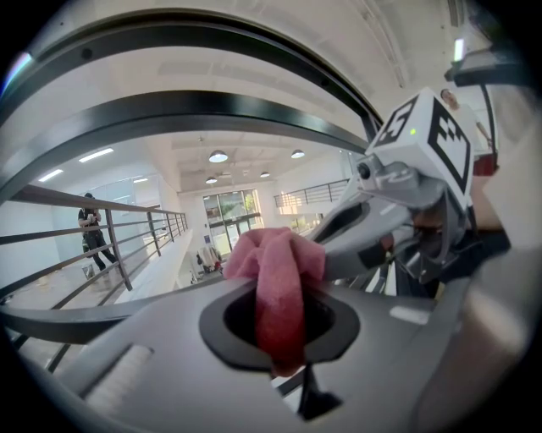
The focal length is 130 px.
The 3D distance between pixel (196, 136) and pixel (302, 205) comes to 5.6 m.
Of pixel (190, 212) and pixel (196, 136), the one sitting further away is pixel (190, 212).
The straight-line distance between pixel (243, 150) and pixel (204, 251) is 5.5 m.
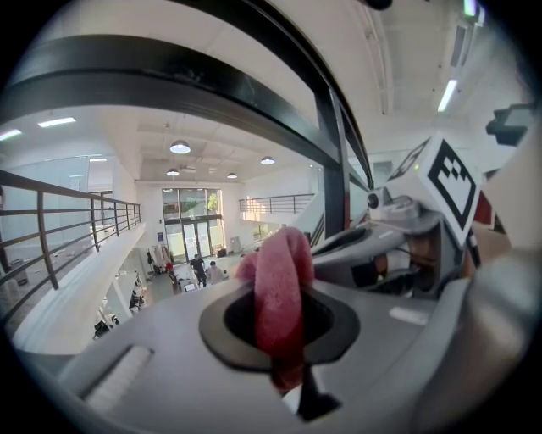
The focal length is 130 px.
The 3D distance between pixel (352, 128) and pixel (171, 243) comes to 7.9 m.
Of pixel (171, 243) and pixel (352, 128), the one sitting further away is pixel (171, 243).
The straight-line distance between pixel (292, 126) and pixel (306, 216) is 3.2 m.
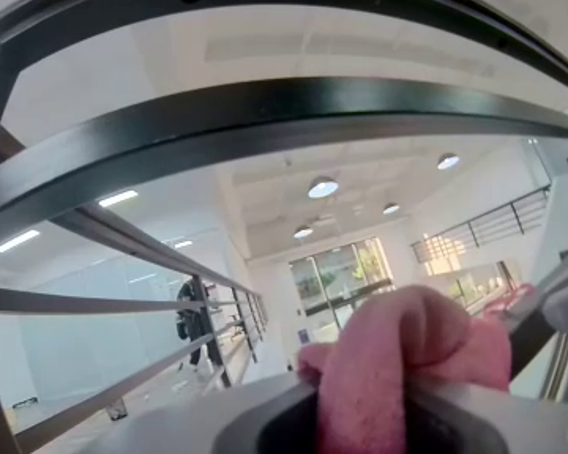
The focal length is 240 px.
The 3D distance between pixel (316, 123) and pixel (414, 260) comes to 7.9 m.
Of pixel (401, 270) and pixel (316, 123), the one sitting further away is pixel (401, 270).
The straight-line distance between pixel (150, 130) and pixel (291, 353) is 7.4 m.
